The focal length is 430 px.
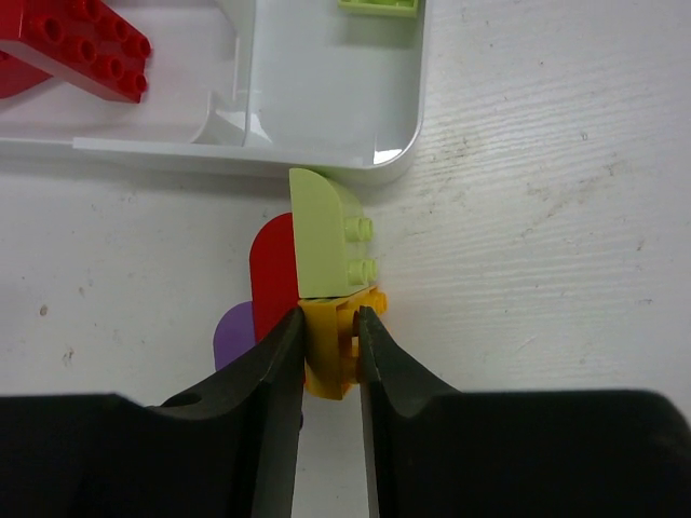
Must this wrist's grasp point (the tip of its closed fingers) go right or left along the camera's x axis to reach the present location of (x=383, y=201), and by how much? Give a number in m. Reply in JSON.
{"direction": "right", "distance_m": 0.022}

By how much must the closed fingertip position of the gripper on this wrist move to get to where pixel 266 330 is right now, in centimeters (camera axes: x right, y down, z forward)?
(-2.6, 0.7, 1.2)

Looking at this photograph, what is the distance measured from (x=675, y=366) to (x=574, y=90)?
12.8cm

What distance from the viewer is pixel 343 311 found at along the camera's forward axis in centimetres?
14.3

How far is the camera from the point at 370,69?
0.625 ft

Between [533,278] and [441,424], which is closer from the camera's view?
[441,424]

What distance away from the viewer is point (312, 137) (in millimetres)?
195

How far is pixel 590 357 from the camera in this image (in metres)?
0.188

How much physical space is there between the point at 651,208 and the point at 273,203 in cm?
16.7

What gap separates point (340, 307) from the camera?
143mm

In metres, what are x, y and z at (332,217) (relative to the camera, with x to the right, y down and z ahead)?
(-0.006, -0.016, 0.152)

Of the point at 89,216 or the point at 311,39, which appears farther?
the point at 89,216

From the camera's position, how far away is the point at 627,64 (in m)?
0.180

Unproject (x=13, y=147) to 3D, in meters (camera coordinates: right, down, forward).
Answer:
(-0.152, -0.052, 0.191)

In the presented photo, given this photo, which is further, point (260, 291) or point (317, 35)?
point (317, 35)

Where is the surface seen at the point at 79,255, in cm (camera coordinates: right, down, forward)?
(-13.7, -0.3, 21.5)

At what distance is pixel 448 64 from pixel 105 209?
0.179m

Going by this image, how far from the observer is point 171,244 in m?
0.209

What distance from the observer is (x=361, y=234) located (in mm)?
158

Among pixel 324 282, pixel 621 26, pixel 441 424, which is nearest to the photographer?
pixel 441 424

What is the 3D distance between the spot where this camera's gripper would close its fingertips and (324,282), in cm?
1.3

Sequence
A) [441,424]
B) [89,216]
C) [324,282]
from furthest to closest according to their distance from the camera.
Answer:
[89,216]
[324,282]
[441,424]

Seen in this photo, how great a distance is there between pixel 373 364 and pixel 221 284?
13.1 cm

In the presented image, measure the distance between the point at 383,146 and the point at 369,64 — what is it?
3.7cm

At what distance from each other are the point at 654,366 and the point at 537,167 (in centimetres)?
10.1

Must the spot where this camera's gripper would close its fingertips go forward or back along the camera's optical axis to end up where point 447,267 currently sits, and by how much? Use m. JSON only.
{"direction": "forward", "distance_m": 0.044}

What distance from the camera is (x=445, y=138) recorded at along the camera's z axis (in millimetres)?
190
